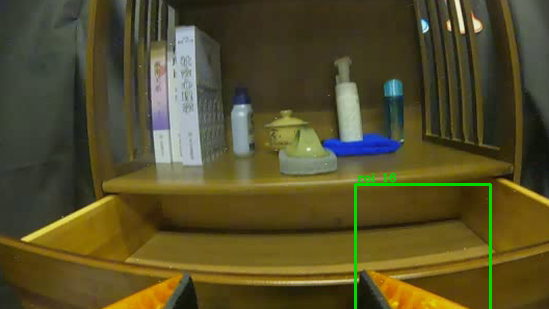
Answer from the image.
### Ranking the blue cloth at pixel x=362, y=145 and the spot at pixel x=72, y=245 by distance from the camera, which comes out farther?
the blue cloth at pixel x=362, y=145

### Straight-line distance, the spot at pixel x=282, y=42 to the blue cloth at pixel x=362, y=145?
0.324m

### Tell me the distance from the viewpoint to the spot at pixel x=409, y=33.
0.672m

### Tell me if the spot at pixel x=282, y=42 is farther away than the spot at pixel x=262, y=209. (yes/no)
yes

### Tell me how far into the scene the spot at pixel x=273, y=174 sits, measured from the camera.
0.453m

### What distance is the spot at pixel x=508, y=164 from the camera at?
0.362m

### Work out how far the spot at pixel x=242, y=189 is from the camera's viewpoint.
0.400m

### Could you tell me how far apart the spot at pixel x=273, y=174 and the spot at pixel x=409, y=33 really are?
0.501m

